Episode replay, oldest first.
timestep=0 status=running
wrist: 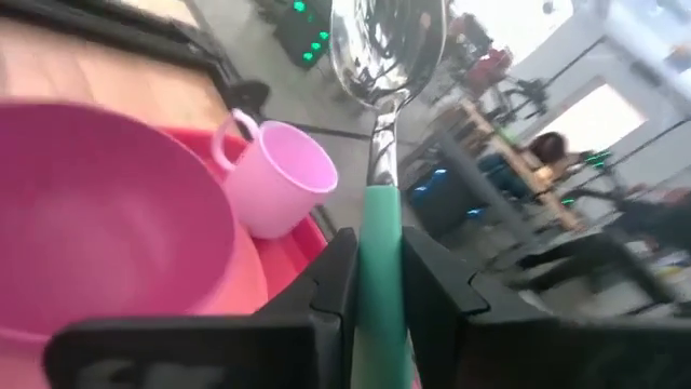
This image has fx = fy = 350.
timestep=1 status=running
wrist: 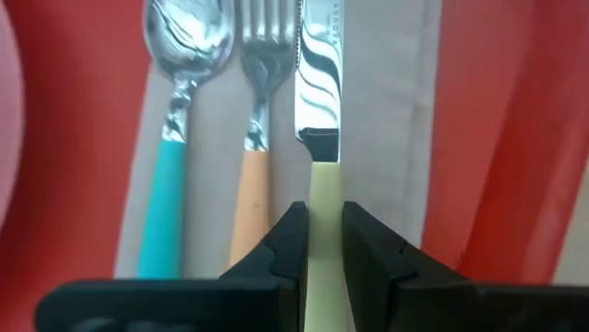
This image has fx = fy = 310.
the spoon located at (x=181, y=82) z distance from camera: 139 mm.
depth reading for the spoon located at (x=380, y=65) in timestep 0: 136 mm.
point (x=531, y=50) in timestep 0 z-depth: 3653 mm.
